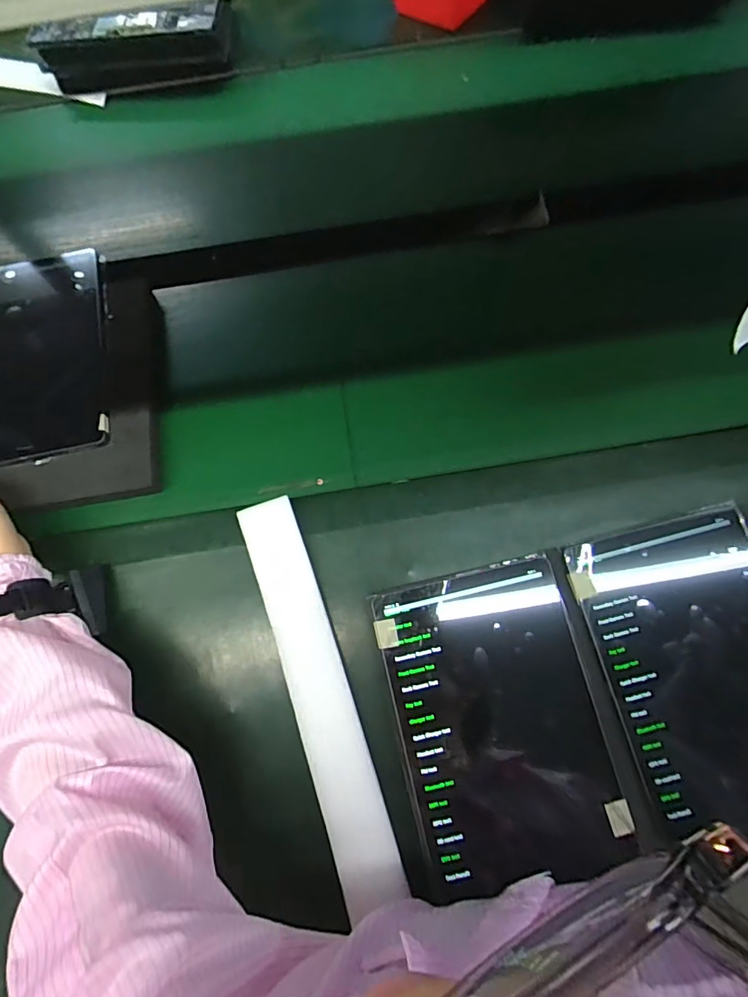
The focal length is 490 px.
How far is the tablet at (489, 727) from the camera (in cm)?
41.8
